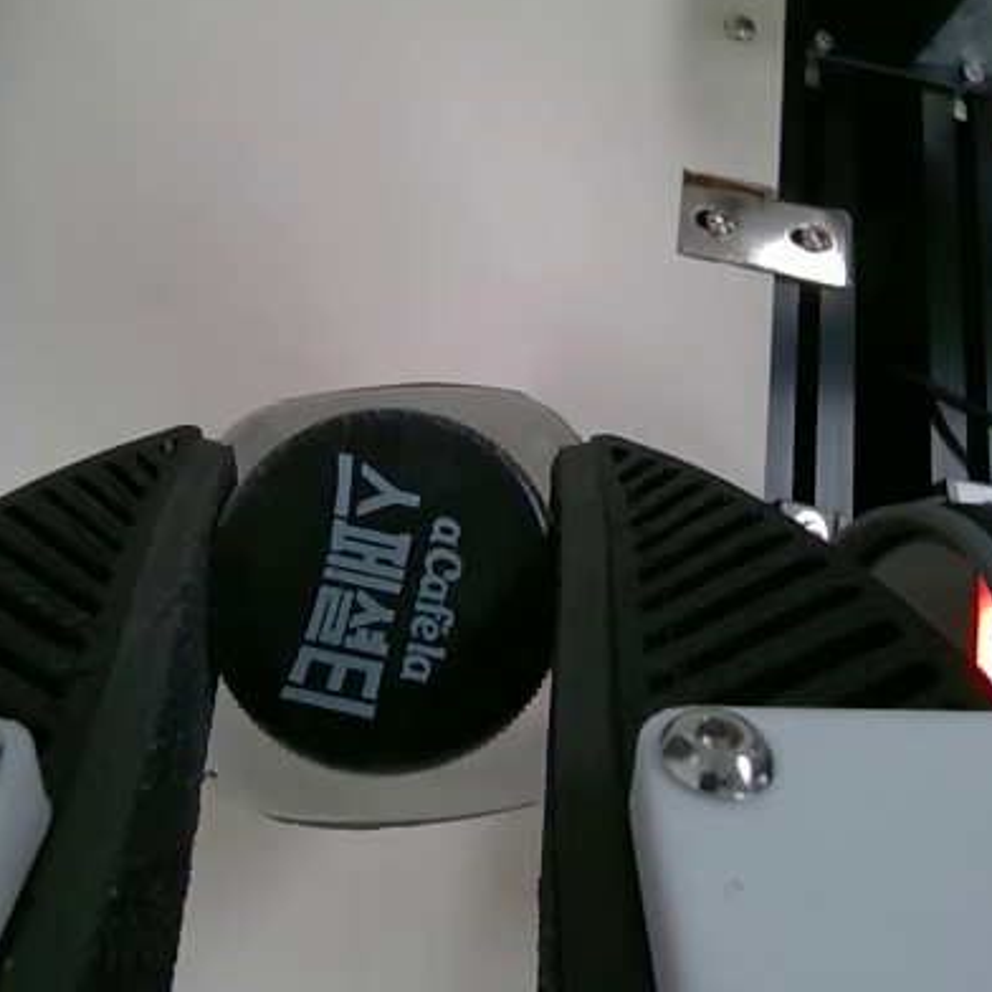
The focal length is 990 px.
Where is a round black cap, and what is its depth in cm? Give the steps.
Location: (385, 601)
Endpoints: (383, 411), (383, 770)
Span in pixels = 770 - 411 = 359 px
Actual span: about 3.8 cm
Distance from the camera = focal length * actual span / span in pixels = 990 * 3.8 / 359 = 10.5 cm
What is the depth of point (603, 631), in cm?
9.0
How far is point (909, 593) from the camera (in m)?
0.241
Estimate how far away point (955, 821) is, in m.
0.062
